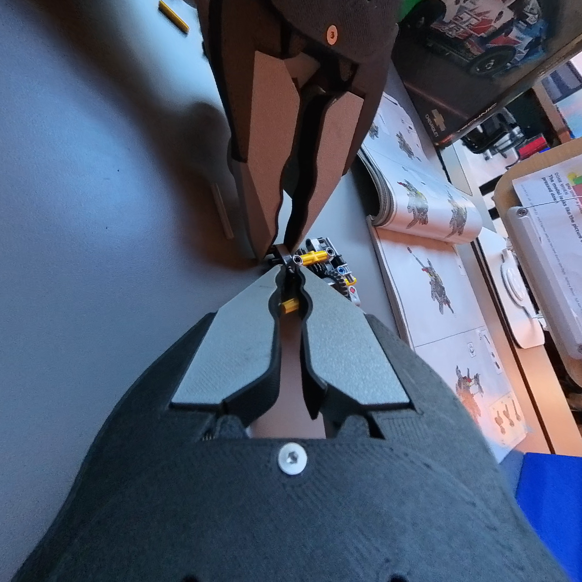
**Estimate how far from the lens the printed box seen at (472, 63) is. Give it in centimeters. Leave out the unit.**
39.1

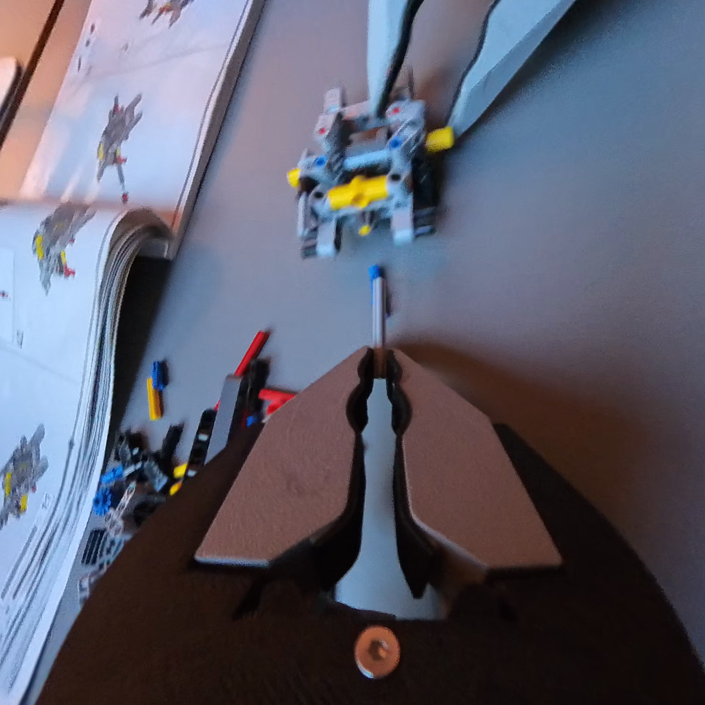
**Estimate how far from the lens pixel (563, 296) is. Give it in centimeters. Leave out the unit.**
13.2

